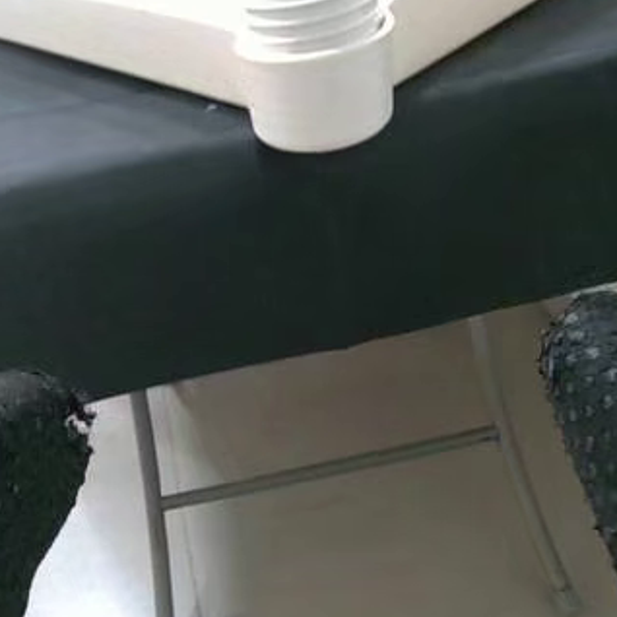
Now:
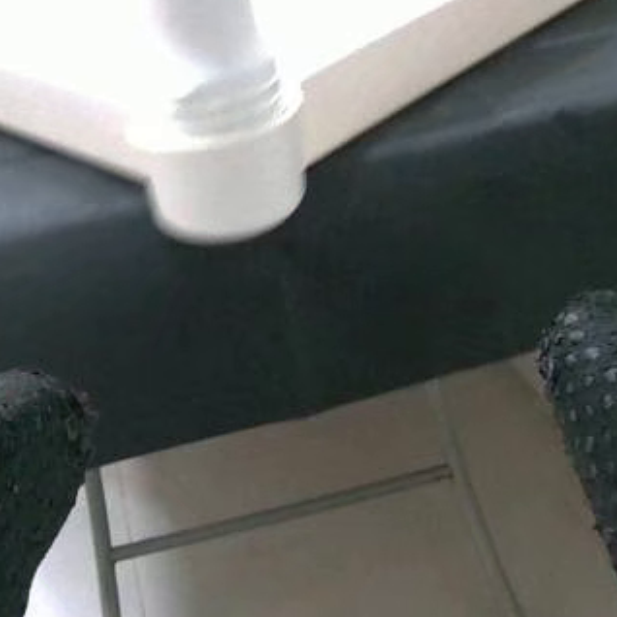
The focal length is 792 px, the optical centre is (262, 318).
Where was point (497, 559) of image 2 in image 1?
[542, 520]
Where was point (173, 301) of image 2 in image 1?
[225, 239]
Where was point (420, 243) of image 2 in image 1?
[465, 186]
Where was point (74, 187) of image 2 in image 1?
[132, 130]
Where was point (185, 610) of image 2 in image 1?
[231, 559]
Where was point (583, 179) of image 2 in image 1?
out of view
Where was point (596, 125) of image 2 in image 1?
out of view
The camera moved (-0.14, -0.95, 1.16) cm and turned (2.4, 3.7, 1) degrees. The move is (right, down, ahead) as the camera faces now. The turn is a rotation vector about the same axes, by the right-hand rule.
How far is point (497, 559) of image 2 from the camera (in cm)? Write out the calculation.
Match in image 1: (542, 520)
Lens distortion: small
With the camera's turn undone = (542, 520) rotated by (-2.4, -3.7, -1) degrees = (492, 547)
Parallax in y = 547 − 559 = -12 px
Pixels from centre = 547 − 318 = 229 px
Depth = (focal length × move down − pixels from centre × move ahead) ÷ parallax = (792 × (-0.95) − 229 × 1.16) ÷ (-12) = (-752.4 − 265.64) ÷ (-12) = -1018.04 ÷ (-12) = 84.8 cm
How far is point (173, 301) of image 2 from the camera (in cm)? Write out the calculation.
Match in image 1: (225, 239)
Lens distortion: small
With the camera's turn undone = (225, 239) rotated by (-2.4, -3.7, -1) degrees = (173, 273)
Parallax in y = 273 − 301 = -28 px
Pixels from centre = 273 − 318 = -45 px
Depth = (focal length × move down − pixels from centre × move ahead) ÷ parallax = (792 × (-0.95) − (-45) × 1.16) ÷ (-28) = (-752.4 − (-52.2)) ÷ (-28) = -700.2 ÷ (-28) = 25.0 cm
